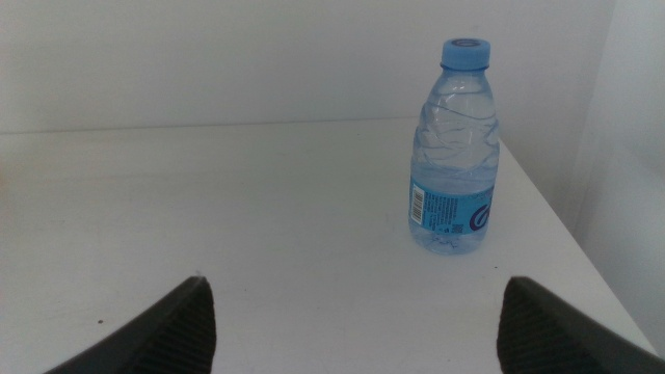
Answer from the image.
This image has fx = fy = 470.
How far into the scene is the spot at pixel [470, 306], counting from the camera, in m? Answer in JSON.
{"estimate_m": 0.343}
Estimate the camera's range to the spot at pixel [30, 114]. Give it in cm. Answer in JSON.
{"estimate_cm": 61.6}
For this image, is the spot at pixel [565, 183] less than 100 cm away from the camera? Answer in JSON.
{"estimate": true}
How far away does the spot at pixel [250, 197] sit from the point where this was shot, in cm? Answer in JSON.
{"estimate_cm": 48.2}
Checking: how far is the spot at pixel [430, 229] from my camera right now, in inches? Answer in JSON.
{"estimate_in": 14.9}
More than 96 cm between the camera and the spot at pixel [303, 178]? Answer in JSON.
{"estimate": false}
